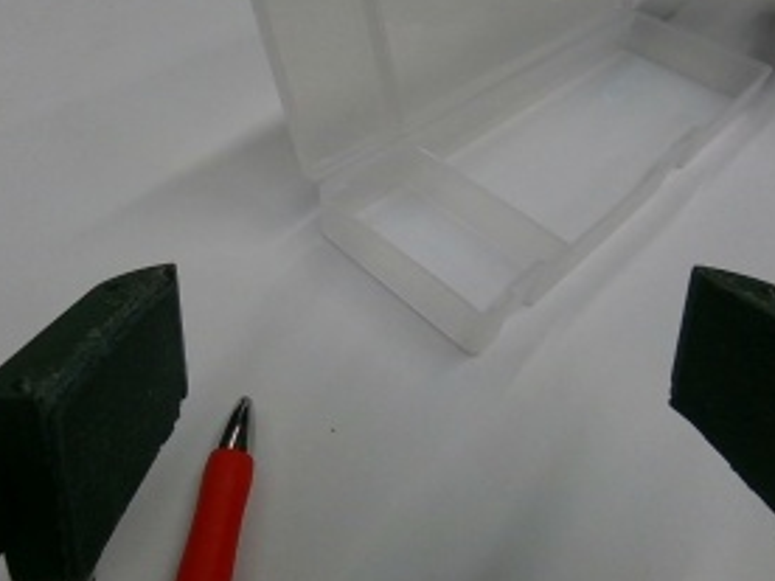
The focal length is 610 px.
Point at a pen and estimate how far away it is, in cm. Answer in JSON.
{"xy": [209, 557], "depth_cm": 13.1}
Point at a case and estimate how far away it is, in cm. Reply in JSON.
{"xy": [498, 102], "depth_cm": 26.0}
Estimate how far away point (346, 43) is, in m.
0.19
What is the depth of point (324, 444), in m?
0.16
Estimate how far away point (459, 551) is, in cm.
14.5
